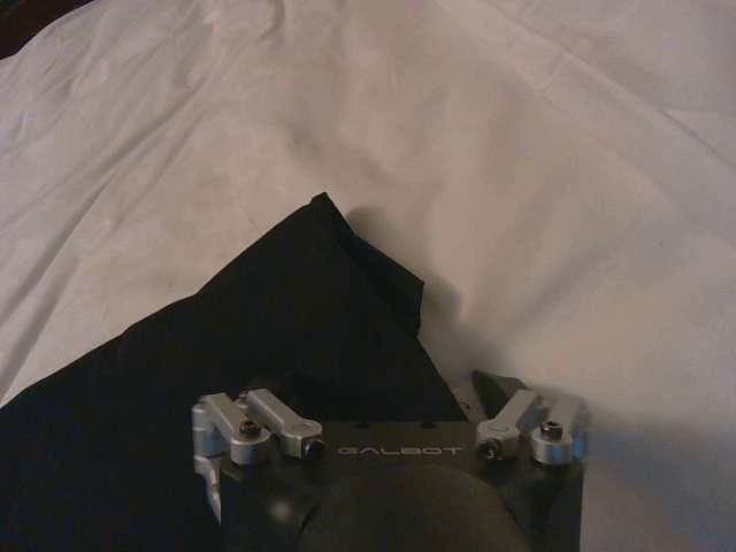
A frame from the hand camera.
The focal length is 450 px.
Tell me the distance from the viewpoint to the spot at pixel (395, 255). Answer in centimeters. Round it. About 26 cm
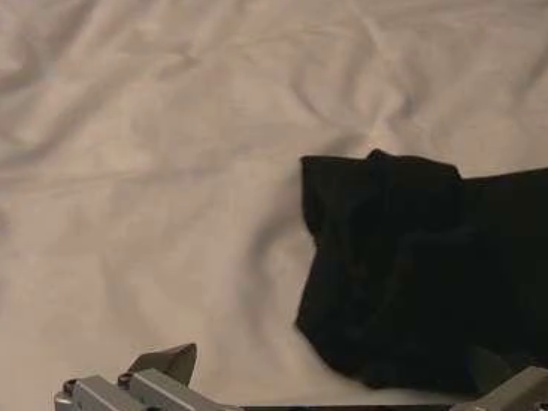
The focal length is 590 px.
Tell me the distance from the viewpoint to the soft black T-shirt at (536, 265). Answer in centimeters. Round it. About 26 cm
